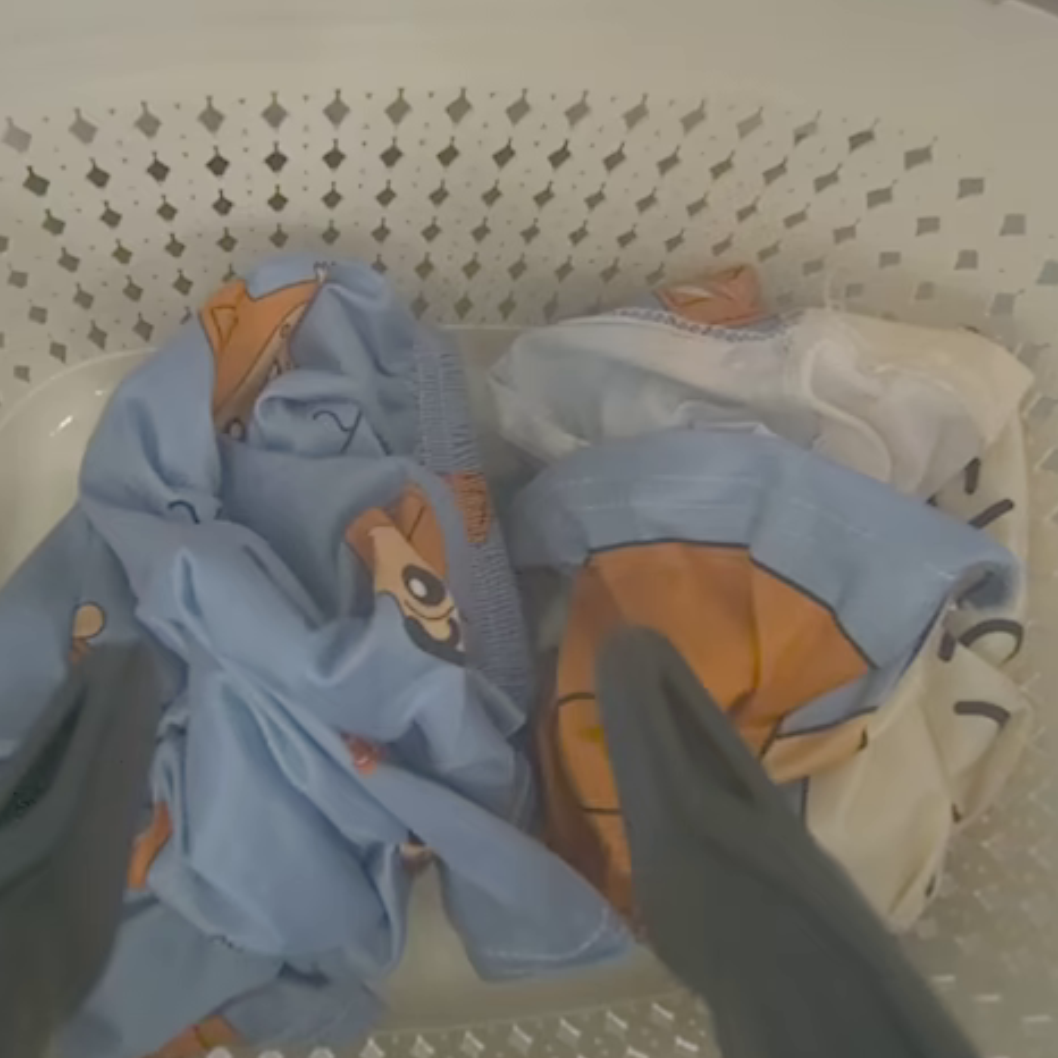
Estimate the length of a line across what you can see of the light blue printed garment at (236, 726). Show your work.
Actual size ≈ 14.6 cm
Edges: (132, 372), (328, 1039)
Size in pixels = sqrt((328 - 132)^2 + (1039 - 372)^2) = 695 px
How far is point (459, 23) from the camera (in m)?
0.199
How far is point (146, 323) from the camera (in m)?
0.278
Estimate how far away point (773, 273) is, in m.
0.266
